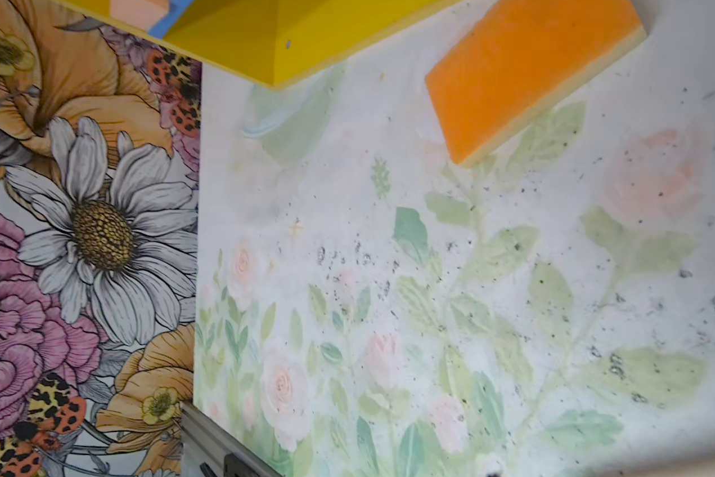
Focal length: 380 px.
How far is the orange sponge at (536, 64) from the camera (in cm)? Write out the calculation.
Actual span: about 7.3 cm
Endpoints: (493, 5), (562, 100)
Span in pixels = sqrt((562 - 493)^2 + (100 - 5)^2) = 117 px
Distance from the camera = focal length * actual span / span in pixels = 380 * 7.3 / 117 = 23.7 cm
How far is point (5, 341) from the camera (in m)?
0.54
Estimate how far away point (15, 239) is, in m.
0.54
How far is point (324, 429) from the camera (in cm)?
38.8
